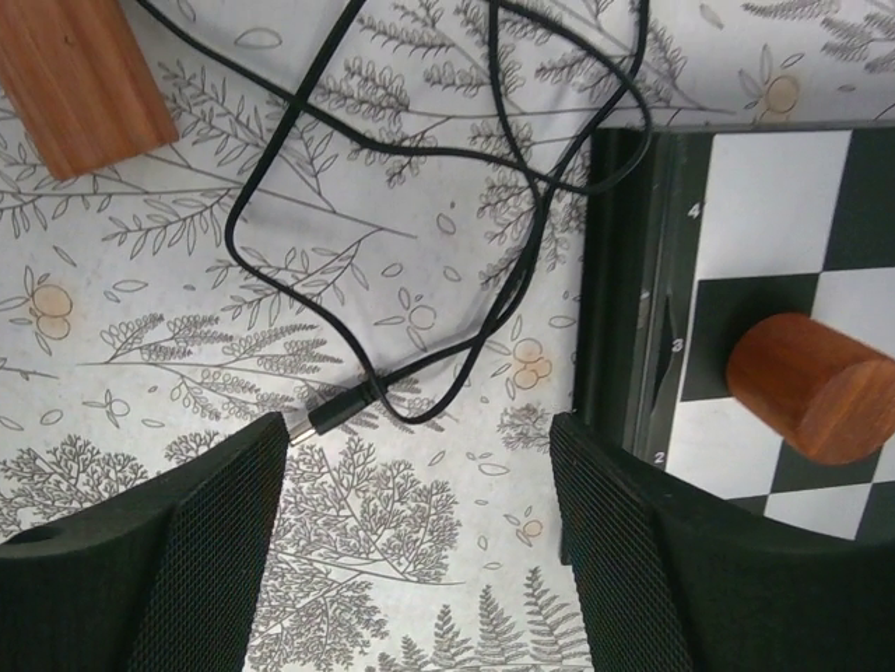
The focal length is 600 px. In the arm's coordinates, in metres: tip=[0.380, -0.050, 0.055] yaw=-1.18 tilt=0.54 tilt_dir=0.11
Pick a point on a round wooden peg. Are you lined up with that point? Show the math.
Round wooden peg: at (817, 389)
Where the gripper would land: (399, 353)
Error right in the image ~ 0.088 m
Error up in the image ~ 0.012 m (measured parallel to the ground, though from here the point appears below the landing spot)
Image right, in the arm's axes = (cos(yaw), sin(yaw)) = (cos(-1.18), sin(-1.18)) = (0.381, -0.925)
Image up, in the arm's axes = (-sin(yaw), cos(yaw)) = (0.925, 0.381)
Move = error right * image right + error up * image up = 0.088 * (0.381, -0.925) + 0.012 * (0.925, 0.381) = (0.045, -0.077) m
Target = tip + move = (0.380, -0.050) + (0.045, -0.077) = (0.425, -0.127) m
Distance to move = sqrt(0.045**2 + (-0.077)**2) = 0.089 m
Lined up (within 0.02 m)? 0.089 >= 0.02, so no
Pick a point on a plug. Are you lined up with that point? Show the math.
Plug: at (330, 416)
Where the gripper would land: (399, 353)
Error right in the image ~ -0.022 m
Error up in the image ~ -0.017 m
Image right, in the arm's axes = (cos(yaw), sin(yaw)) = (cos(-1.18), sin(-1.18)) = (0.381, -0.925)
Image up, in the arm's axes = (-sin(yaw), cos(yaw)) = (0.925, 0.381)
Move = error right * image right + error up * image up = -0.022 * (0.381, -0.925) + (-0.017) * (0.925, 0.381) = (-0.024, 0.014) m
Target = tip + move = (0.380, -0.050) + (-0.024, 0.014) = (0.356, -0.036) m
Distance to move = sqrt((-0.024)**2 + 0.014**2) = 0.028 m
Lined up (within 0.02 m)? 0.028 >= 0.02, so no
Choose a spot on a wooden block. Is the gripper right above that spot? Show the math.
Wooden block: at (63, 69)
Where the gripper would land: (399, 353)
Error right in the image ~ -0.078 m
Error up in the image ~ 0.081 m
Image right, in the arm's axes = (cos(yaw), sin(yaw)) = (cos(-1.18), sin(-1.18)) = (0.381, -0.925)
Image up, in the arm's axes = (-sin(yaw), cos(yaw)) = (0.925, 0.381)
Move = error right * image right + error up * image up = -0.078 * (0.381, -0.925) + 0.081 * (0.925, 0.381) = (0.045, 0.103) m
Target = tip + move = (0.380, -0.050) + (0.045, 0.103) = (0.425, 0.053) m
Distance to move = sqrt(0.045**2 + 0.103**2) = 0.112 m
Lined up (within 0.02 m)? 0.112 >= 0.02, so no
